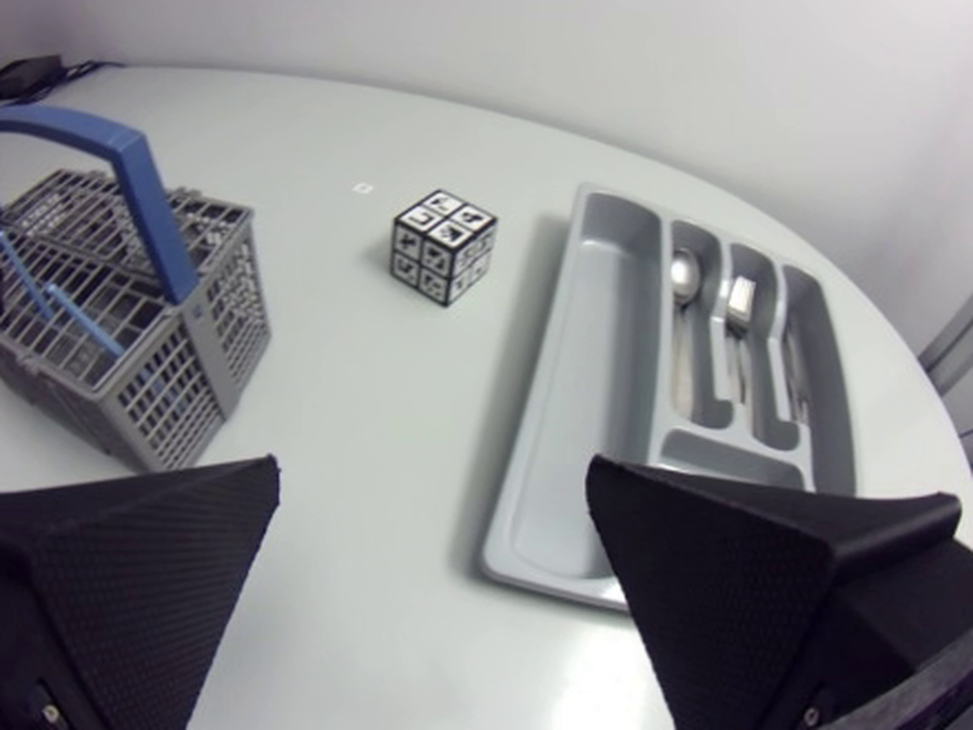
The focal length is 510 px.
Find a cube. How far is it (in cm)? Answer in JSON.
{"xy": [442, 242], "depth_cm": 37.0}
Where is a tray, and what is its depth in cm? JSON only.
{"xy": [581, 413], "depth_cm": 35.4}
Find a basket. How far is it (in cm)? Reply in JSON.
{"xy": [107, 300], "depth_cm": 24.0}
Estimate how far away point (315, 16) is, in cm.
63.8
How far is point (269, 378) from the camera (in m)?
0.350
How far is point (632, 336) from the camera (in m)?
0.403
